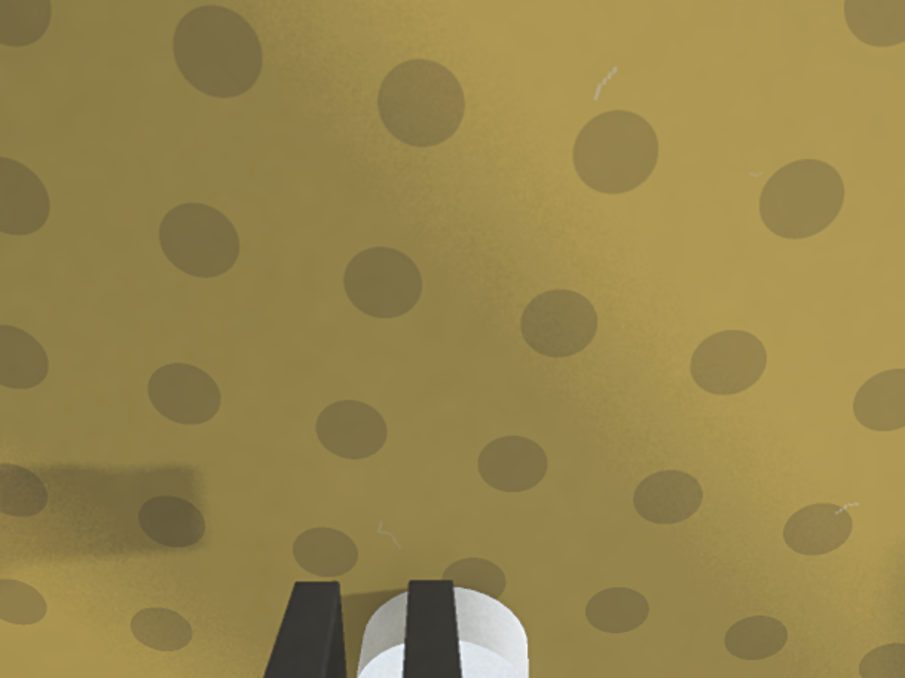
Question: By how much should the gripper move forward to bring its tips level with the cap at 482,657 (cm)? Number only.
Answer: 2

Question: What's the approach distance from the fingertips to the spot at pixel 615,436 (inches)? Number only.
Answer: 1

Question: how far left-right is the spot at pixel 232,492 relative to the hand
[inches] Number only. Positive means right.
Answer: -1

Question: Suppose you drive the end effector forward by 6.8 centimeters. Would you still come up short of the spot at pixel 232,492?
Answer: nope

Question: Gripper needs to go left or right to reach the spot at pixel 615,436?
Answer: right

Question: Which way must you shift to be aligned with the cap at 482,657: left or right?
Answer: right

